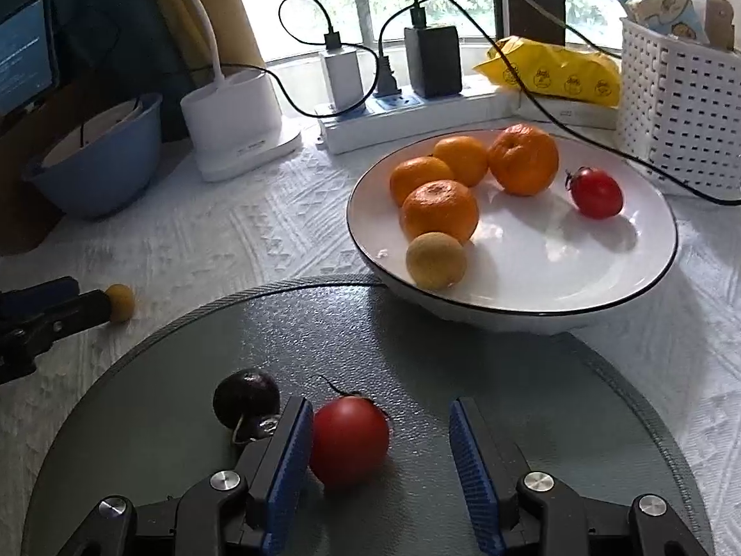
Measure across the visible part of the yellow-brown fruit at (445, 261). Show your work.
Real span ≈ 2.7 cm
Endpoints: (406, 261), (468, 261)
Span in the image = 468 − 406 = 62 px
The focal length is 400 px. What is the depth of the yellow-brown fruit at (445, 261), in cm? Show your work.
Depth = focal length × real span / span in the image = 400 × 2.7 / 62 = 17.4 cm
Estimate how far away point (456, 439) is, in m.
0.109
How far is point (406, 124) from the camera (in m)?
0.314
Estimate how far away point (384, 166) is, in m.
0.231
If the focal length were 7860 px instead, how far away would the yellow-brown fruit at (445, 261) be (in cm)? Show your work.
Depth = focal length × real span / span in the image = 7860 × 2.7 / 62 = 342.3 cm
